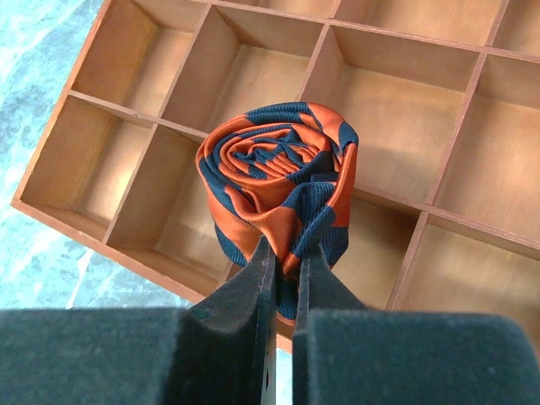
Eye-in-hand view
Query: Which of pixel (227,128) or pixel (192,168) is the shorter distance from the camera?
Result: pixel (227,128)
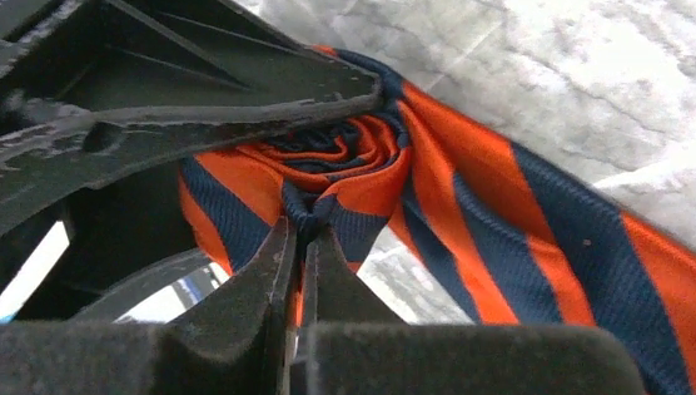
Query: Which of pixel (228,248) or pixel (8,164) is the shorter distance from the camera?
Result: pixel (8,164)
